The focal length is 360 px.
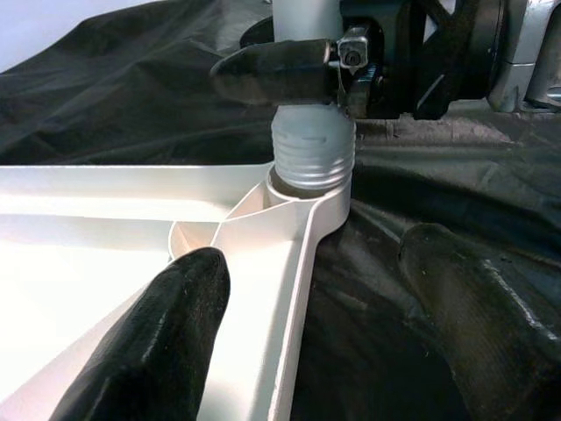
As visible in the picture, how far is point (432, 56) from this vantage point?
144 mm

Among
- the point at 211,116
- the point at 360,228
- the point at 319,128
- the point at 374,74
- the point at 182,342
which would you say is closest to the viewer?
the point at 182,342

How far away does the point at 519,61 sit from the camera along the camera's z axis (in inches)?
5.60

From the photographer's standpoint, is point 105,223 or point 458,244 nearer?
point 458,244

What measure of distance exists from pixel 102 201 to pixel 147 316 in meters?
0.24

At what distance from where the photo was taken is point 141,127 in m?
0.35

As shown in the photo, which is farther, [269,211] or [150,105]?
[150,105]

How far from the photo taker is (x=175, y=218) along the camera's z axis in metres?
0.25

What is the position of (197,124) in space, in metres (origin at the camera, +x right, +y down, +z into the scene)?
(-0.082, -0.084, 0.337)

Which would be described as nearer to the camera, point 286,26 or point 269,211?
point 286,26

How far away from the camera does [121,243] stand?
244 millimetres

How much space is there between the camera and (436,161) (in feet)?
0.90

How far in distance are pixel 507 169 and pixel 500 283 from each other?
236 mm

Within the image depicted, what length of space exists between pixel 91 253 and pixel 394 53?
0.744 ft

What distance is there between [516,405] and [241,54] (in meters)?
0.16

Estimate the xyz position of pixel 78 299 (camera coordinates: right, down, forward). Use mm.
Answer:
(-130, 54, 222)

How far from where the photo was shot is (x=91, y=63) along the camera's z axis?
442 millimetres

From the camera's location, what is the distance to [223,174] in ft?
0.81

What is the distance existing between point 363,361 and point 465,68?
0.482ft

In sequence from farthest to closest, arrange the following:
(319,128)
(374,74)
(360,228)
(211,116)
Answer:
(211,116) > (360,228) > (319,128) > (374,74)

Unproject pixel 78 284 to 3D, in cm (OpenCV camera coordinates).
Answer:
(-13.4, 4.7, 23.0)

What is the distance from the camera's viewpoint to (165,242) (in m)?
0.23

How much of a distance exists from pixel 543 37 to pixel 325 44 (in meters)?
0.09
